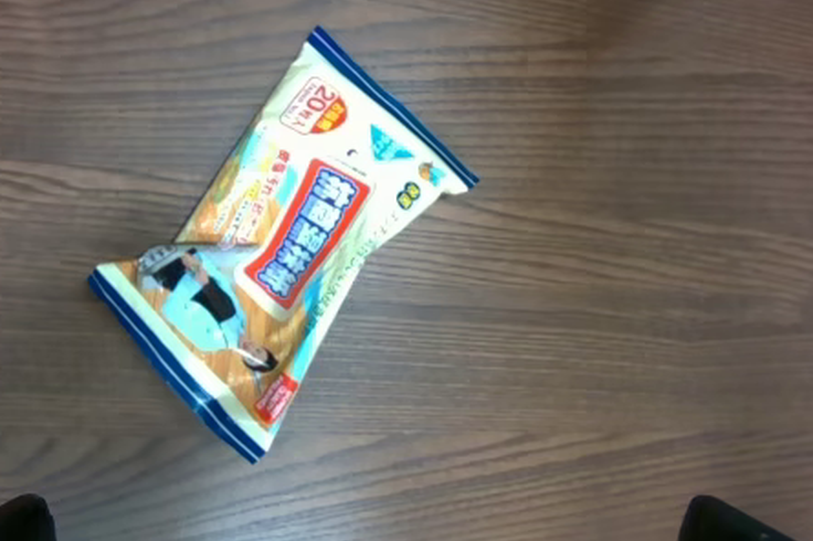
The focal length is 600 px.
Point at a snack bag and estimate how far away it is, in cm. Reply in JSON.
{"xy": [225, 300], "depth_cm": 32.8}
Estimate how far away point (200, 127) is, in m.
0.362
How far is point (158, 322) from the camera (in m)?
0.333
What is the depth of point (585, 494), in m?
0.448
